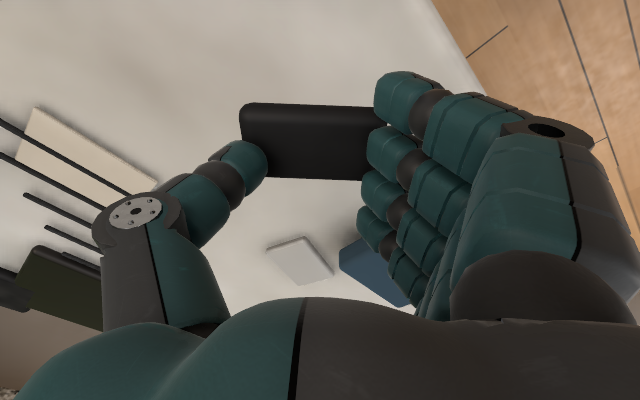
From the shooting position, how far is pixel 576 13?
0.834 metres

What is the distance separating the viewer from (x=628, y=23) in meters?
0.846

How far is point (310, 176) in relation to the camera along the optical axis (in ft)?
0.622

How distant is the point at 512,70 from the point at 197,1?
106.0cm

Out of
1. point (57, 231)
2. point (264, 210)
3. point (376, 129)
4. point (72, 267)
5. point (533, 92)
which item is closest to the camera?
point (376, 129)

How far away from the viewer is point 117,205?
115 millimetres

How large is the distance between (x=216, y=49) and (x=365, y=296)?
0.435 m

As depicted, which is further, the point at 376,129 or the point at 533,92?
the point at 533,92

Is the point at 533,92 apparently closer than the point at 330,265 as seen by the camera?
No

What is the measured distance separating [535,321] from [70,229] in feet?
1.785

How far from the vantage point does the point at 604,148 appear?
3.674 ft

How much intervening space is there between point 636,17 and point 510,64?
0.333 meters

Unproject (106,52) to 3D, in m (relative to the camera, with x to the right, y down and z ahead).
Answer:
(-0.190, -0.131, 0.254)

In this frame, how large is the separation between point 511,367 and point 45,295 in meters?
0.715

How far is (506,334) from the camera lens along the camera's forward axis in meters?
0.038

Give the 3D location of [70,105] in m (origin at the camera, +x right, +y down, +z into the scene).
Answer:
(-0.252, -0.096, 0.289)

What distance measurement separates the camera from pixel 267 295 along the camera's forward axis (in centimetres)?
51.8

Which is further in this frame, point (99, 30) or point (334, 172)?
point (99, 30)

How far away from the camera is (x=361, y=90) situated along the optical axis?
269mm

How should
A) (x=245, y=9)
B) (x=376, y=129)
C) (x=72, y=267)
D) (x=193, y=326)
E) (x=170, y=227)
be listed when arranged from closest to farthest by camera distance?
(x=193, y=326) → (x=170, y=227) → (x=376, y=129) → (x=245, y=9) → (x=72, y=267)

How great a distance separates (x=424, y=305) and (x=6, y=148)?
1.520 ft

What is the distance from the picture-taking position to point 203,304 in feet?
0.281

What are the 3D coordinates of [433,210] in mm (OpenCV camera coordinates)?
(49, 5, 123)
